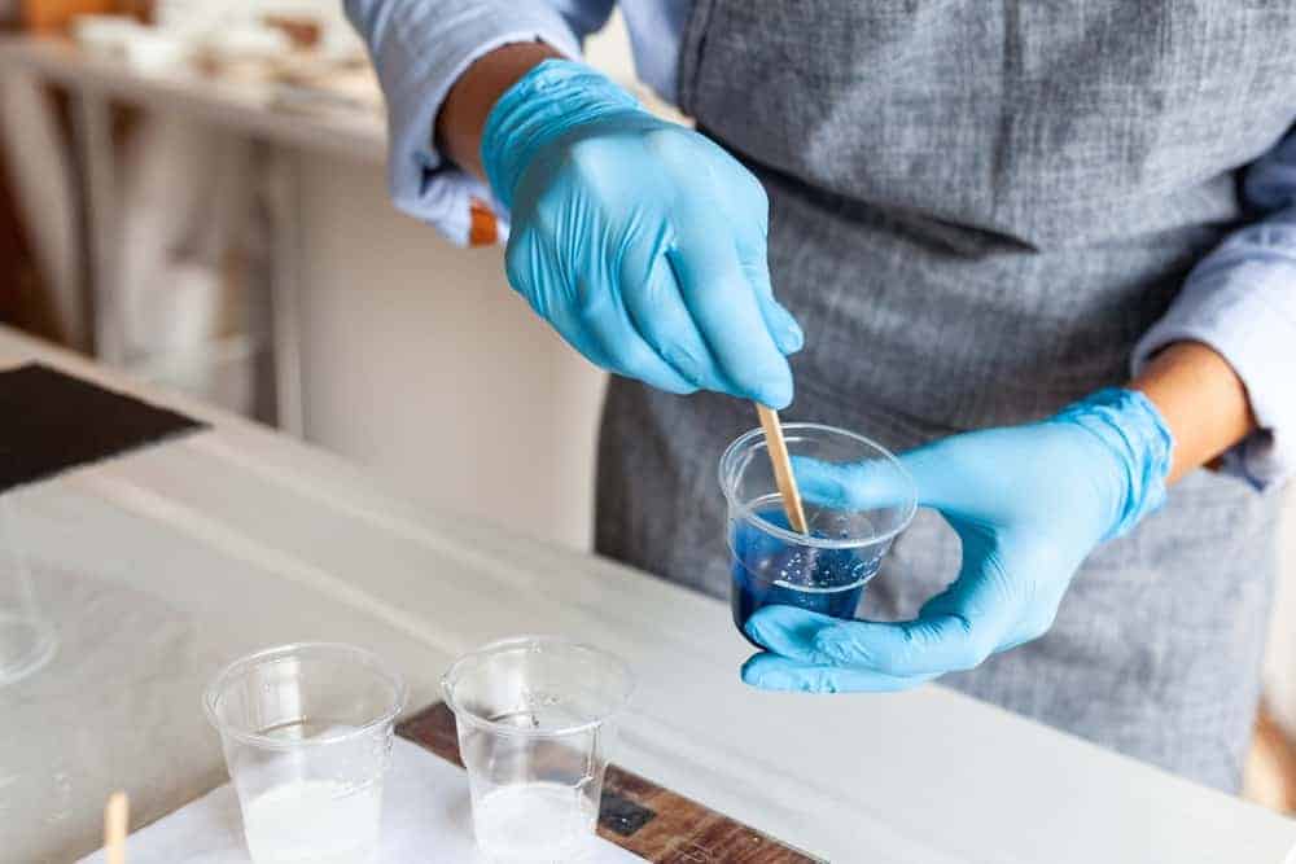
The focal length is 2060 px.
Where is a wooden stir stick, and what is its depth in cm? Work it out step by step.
Position in the image: (783, 468)
Endpoints: (760, 403), (801, 533)
Span in pixels = sqrt((801 - 760)**2 + (533 - 403)**2) = 136 px
Actual span ~ 5.2 cm
Depth = focal length * actual span / span in pixels = 2060 * 5.2 / 136 = 78.8 cm
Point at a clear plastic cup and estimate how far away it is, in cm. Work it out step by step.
Position in the image: (831, 527)
Endpoints: (730, 597), (885, 450)
Span in pixels = sqrt((885 - 730)**2 + (597 - 450)**2) = 214 px
Actual span ~ 8.2 cm
Depth = focal length * actual span / span in pixels = 2060 * 8.2 / 214 = 78.9 cm
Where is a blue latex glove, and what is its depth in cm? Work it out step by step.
Position in the image: (999, 538)
Endpoints: (758, 685), (1163, 421)
Span in pixels = sqrt((1163 - 758)**2 + (685 - 421)**2) = 483 px
Actual span ~ 19.0 cm
Depth = focal length * actual span / span in pixels = 2060 * 19.0 / 483 = 81.0 cm
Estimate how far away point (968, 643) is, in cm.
78.4
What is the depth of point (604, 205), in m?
0.783
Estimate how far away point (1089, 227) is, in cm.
93.4
